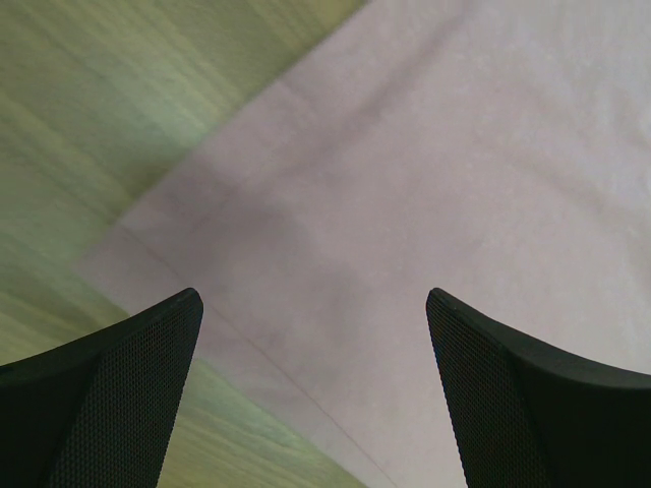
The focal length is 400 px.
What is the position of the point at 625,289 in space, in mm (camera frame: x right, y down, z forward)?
(227, 31, 301)

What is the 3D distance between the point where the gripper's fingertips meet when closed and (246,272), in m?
0.059

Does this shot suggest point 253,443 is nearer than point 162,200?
No

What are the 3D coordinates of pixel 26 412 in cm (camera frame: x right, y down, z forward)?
(-5.0, 2.7, 6.5)

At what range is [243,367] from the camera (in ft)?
0.670

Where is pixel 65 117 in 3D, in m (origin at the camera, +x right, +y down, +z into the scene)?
(-0.107, -0.053, 0.160)

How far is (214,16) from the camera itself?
17.2cm

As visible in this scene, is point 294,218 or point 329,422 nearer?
point 294,218

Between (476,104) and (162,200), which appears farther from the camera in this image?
(476,104)

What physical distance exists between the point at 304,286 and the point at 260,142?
75 mm

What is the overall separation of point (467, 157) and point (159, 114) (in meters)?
0.165

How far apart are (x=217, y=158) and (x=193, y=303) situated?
73 millimetres

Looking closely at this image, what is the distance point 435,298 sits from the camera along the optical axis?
0.142 metres

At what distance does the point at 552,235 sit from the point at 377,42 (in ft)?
0.559

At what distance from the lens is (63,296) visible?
170mm

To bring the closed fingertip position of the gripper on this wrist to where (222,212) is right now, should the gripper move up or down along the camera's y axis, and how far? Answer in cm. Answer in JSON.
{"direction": "up", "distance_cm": 3.6}

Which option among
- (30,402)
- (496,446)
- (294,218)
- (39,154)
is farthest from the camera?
(294,218)

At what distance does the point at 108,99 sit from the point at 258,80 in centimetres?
6.4

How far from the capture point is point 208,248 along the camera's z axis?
188 millimetres

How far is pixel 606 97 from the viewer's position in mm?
261

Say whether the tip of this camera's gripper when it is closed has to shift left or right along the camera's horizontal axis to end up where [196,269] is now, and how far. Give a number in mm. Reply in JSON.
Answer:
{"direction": "left", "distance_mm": 56}

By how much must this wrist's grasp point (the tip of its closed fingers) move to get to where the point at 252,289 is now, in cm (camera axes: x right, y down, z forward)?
(-3.1, 0.1, 5.0)

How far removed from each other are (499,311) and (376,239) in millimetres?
106

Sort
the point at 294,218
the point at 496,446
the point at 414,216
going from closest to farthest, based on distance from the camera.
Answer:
the point at 496,446, the point at 294,218, the point at 414,216

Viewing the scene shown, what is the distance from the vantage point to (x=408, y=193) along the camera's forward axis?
0.722ft

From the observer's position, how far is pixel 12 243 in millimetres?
161

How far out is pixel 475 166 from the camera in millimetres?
233
